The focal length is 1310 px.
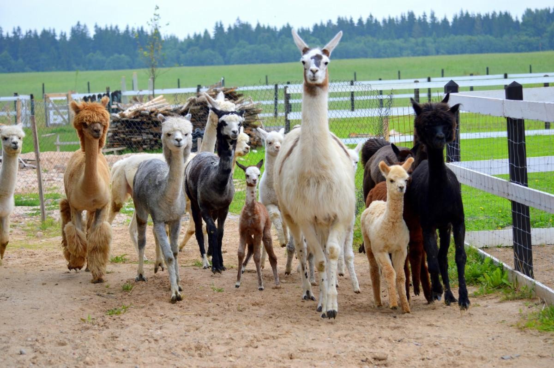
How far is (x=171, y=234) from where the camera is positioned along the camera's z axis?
13820mm

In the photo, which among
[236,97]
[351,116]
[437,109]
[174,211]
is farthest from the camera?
[236,97]

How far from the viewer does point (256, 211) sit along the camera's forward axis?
13937 mm

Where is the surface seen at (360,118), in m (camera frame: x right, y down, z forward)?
(2.79, -2.18, 43.56)

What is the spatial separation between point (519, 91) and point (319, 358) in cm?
421

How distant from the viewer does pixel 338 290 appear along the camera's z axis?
13.6 m

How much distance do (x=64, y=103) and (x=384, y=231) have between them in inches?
2129

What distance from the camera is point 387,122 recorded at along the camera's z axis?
2014cm

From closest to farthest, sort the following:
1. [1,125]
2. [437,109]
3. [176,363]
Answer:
1. [176,363]
2. [437,109]
3. [1,125]

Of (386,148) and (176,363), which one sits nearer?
(176,363)

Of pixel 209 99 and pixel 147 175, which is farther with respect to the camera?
pixel 209 99

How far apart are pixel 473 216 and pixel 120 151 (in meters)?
21.0

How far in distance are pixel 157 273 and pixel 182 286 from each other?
1432 mm

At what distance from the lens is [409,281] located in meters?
12.1

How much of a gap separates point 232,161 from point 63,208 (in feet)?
7.70

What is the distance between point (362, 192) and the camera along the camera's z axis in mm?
22312

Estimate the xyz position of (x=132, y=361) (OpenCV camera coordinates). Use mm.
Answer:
(-1026, 1266, 9297)

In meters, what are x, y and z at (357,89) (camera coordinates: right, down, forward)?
(1.97, -2.34, 32.19)

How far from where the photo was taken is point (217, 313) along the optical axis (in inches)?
469

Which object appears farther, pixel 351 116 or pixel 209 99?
pixel 351 116

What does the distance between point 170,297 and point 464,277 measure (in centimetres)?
325

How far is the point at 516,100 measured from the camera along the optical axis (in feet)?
37.8

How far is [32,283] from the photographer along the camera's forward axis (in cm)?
1427
